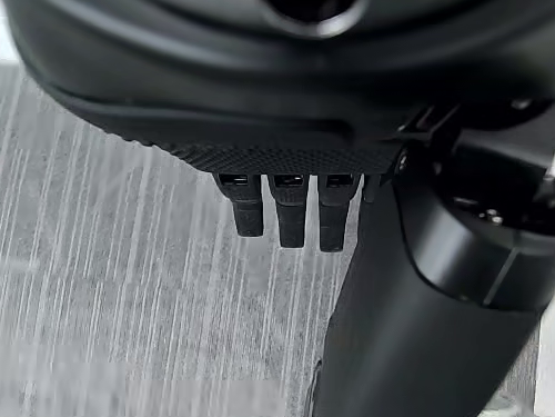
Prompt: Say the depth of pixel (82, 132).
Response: 69.2 cm

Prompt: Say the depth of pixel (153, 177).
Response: 65.6 cm

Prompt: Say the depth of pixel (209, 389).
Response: 57.8 cm

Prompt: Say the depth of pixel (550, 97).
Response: 5.3 cm

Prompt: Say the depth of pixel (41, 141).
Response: 70.4 cm

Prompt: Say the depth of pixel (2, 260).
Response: 68.1 cm

